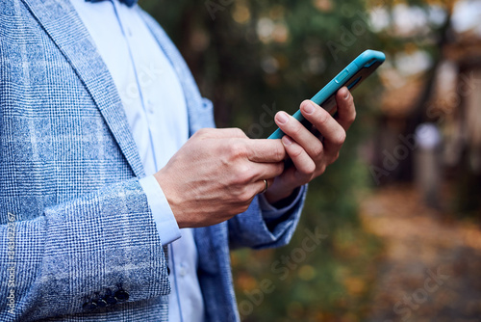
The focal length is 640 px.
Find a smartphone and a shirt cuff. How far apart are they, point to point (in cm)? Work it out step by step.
Smartphone: pixel (340, 82), depth: about 66.5 cm
Shirt cuff: pixel (161, 210), depth: about 63.7 cm
Difference in the image plane: about 22.3 cm
Depth difference = 66.5 - 63.7 = 2.8 cm
Distance = sqrt(difference in the image plane^2 + depth difference^2) = sqrt(22.3^2 + 2.8^2) = 22.5 cm
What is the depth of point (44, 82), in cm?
64.4
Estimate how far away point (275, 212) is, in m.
0.811
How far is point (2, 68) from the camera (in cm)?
62.1
